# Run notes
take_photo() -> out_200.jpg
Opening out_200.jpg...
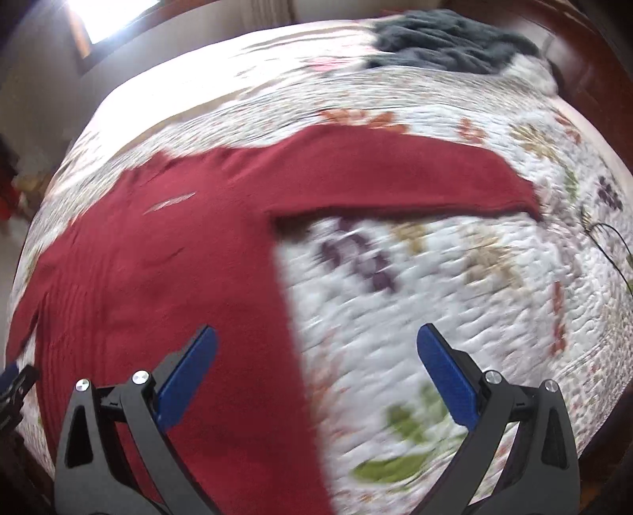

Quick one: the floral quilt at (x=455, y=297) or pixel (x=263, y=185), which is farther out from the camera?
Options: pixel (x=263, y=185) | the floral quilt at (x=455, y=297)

pixel (x=263, y=185)

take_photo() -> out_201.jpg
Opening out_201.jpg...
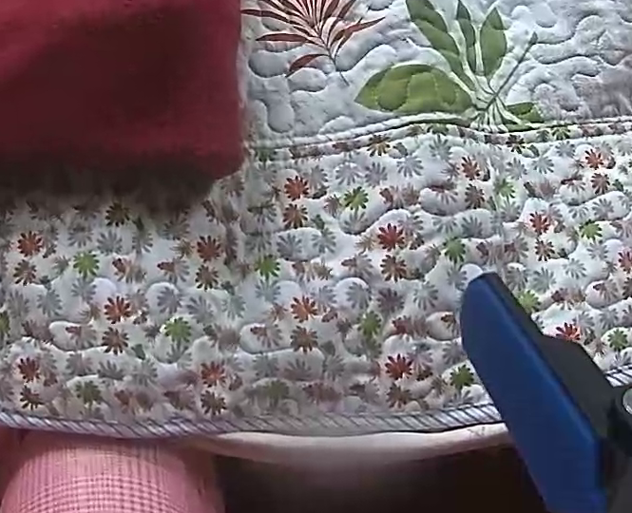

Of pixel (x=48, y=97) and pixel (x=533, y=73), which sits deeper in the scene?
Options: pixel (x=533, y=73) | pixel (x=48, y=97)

pixel (x=533, y=73)

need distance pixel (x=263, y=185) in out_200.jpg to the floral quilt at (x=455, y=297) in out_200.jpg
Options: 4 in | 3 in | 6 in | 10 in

10 in

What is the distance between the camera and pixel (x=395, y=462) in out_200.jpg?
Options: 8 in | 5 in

5 in

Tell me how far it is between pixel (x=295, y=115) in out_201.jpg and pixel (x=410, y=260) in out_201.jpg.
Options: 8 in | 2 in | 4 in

4 in

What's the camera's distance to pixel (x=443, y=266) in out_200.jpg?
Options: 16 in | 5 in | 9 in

9 in

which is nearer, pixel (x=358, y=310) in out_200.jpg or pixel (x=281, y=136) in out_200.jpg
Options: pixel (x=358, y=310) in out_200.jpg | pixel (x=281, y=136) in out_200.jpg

pixel (x=358, y=310) in out_200.jpg

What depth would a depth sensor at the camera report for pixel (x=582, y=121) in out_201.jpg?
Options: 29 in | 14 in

14 in

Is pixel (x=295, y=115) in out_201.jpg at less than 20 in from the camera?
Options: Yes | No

Yes

